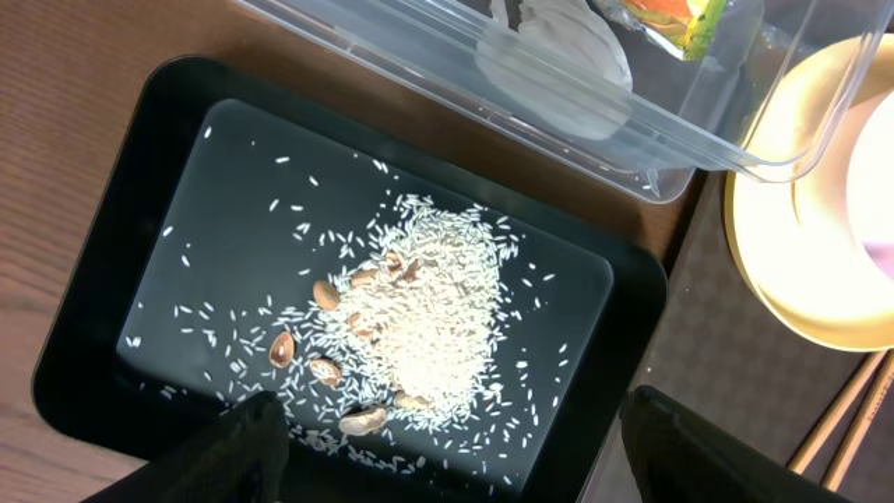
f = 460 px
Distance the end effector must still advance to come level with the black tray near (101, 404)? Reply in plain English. The black tray is 104mm ahead.
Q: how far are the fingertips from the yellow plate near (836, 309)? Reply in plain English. About 315mm straight-line.
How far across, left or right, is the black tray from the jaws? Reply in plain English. About 182mm to the left, I think.
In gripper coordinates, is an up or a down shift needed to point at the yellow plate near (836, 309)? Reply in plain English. It's down in the gripper's frame.
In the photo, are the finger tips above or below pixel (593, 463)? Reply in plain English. The finger tips appear above pixel (593, 463) in the photo.
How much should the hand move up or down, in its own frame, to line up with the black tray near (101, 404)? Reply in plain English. It's 103mm down.
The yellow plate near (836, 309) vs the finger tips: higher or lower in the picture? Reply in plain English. In the picture, the yellow plate near (836, 309) appears higher than the finger tips.
